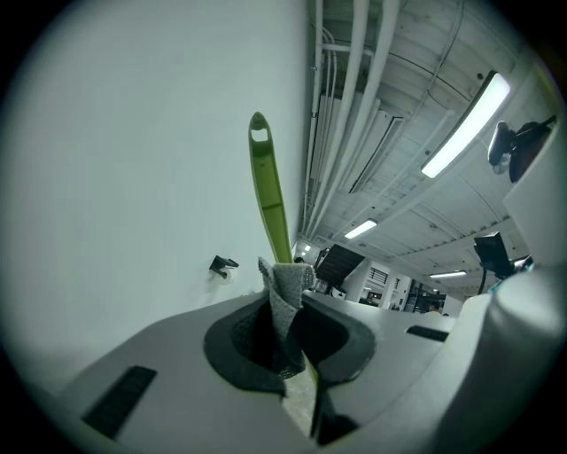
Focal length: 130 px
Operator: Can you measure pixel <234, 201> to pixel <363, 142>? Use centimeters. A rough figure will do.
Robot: Pixel <234, 201> and pixel <363, 142> sit about 141cm from each other.
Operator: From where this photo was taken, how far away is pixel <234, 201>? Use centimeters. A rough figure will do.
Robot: Pixel <234, 201> appears at a camera distance of 74cm.
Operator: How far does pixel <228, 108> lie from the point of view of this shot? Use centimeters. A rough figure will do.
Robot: From the viewpoint of this photo, pixel <228, 108> is 40cm away.
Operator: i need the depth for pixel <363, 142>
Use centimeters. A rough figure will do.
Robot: Seen from the camera, pixel <363, 142> lies at a depth of 115cm.
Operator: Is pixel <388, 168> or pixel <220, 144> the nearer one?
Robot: Between pixel <388, 168> and pixel <220, 144>, the one that comes first in depth is pixel <220, 144>.
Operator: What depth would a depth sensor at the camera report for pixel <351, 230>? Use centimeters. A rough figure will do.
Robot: Pixel <351, 230> lies at roughly 288cm from the camera.
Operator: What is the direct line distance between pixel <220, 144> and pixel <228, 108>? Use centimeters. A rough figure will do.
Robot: The estimated distance from pixel <228, 108> to pixel <220, 144> is 15cm.
